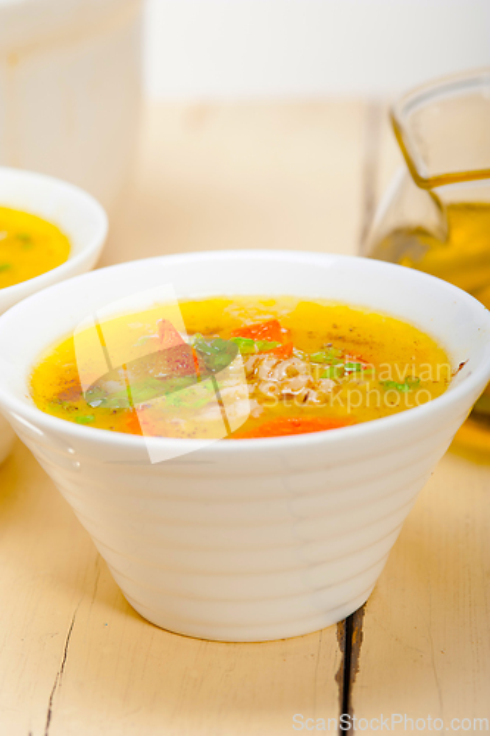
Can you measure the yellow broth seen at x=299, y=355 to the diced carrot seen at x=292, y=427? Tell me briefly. Just about 48 millimetres.
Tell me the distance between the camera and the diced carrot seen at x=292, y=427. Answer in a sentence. It's about 329 millimetres away.
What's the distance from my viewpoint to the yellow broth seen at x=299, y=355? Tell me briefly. Roughly 373 millimetres from the viewpoint.
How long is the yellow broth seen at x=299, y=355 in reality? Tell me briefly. Roughly 116 millimetres.
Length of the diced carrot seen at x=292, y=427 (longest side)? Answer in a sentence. I'd put the diced carrot seen at x=292, y=427 at 30 millimetres.
